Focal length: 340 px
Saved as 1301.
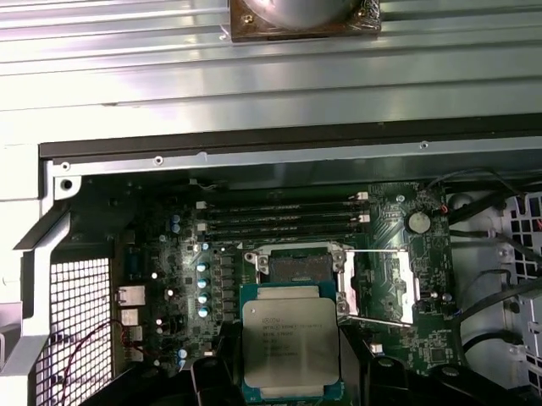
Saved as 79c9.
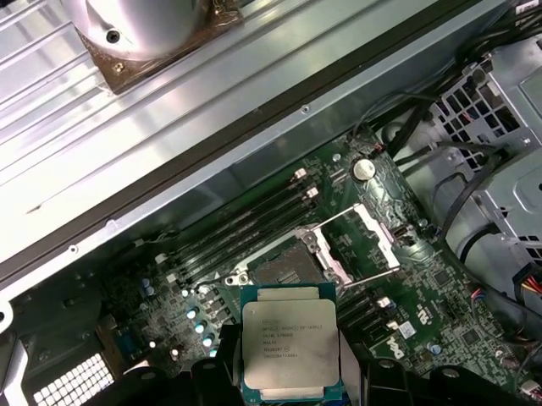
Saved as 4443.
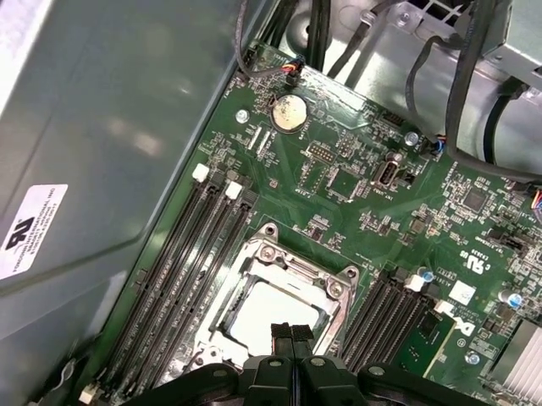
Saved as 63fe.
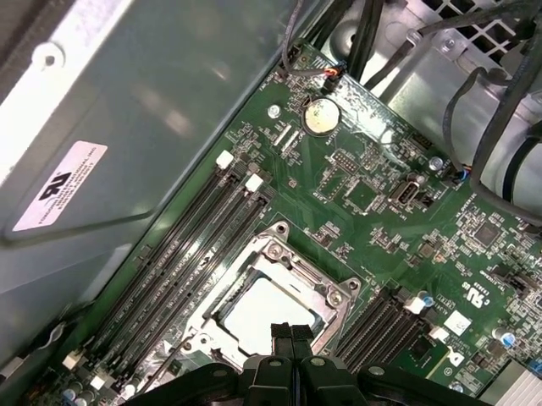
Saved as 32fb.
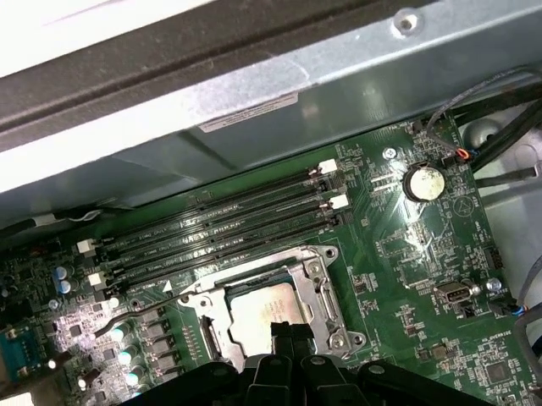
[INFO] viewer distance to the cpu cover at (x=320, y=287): 19.9 cm
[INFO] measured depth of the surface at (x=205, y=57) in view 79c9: 35.5 cm
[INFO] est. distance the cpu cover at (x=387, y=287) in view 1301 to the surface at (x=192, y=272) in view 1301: 18.3 cm
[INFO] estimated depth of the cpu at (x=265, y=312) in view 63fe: 19.8 cm
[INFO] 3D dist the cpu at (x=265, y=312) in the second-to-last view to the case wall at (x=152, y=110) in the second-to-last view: 13.5 cm
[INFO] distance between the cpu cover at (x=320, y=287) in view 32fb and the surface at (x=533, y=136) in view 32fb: 17.0 cm
